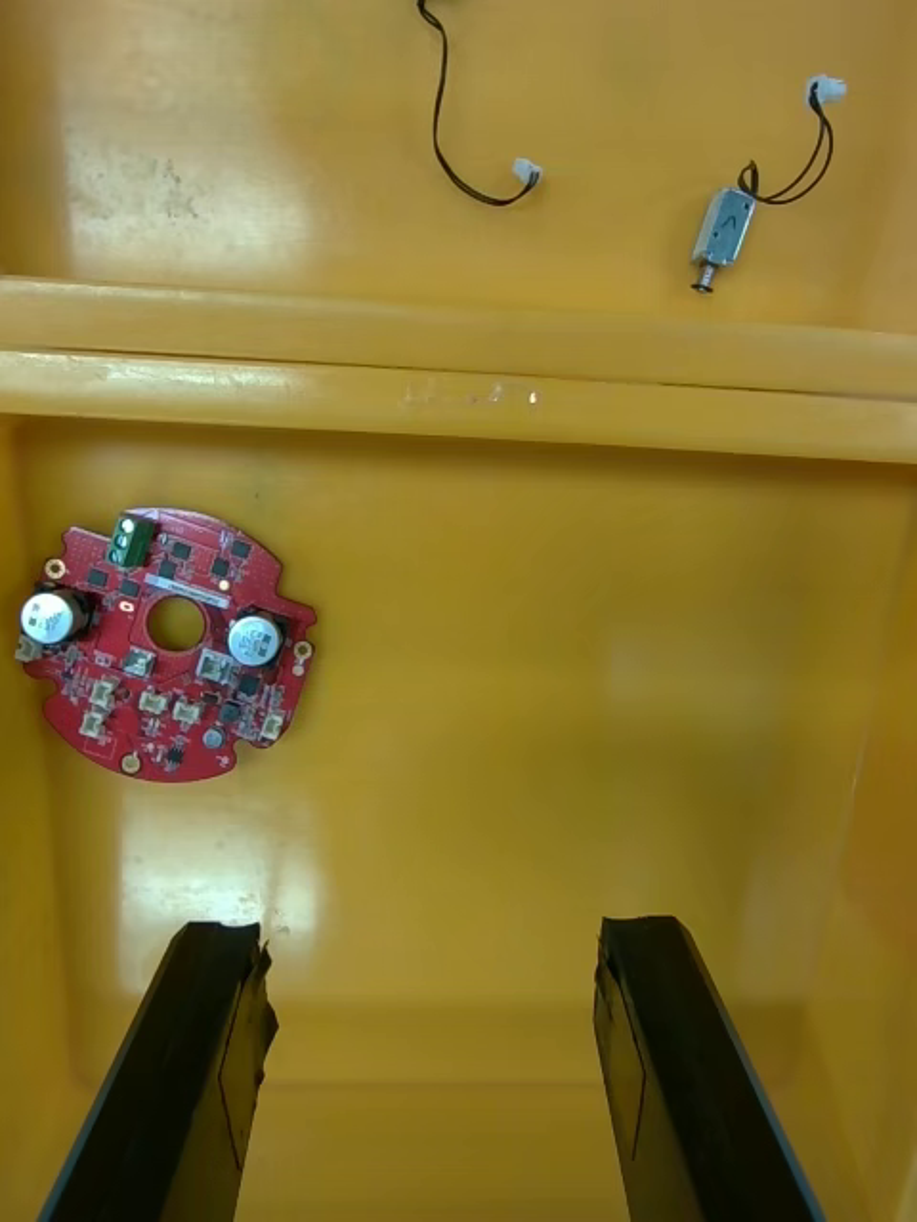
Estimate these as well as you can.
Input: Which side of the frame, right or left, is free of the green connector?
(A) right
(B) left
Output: A
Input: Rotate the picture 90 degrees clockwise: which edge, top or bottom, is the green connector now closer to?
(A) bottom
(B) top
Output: B
